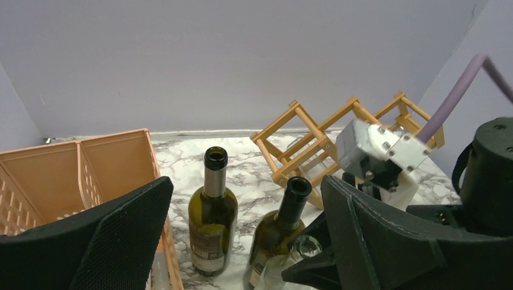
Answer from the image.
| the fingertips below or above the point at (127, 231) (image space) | above |
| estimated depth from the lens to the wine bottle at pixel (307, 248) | 27.3 cm |
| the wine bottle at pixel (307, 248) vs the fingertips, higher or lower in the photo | lower |
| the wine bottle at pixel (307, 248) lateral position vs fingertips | 5.8 cm to the right |
